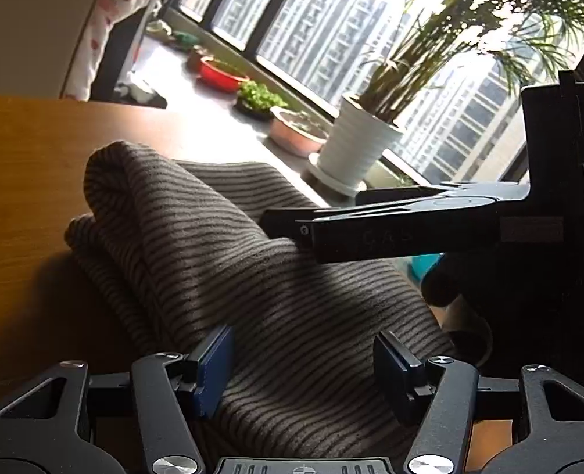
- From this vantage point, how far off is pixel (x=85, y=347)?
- 173 mm.
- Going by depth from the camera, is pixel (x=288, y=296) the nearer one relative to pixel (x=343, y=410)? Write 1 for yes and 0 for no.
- 0
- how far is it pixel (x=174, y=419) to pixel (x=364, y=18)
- 2713 mm.
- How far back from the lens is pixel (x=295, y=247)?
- 177 mm.
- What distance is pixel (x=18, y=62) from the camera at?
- 615 mm.
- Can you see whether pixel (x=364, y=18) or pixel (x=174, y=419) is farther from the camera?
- Pixel (x=364, y=18).
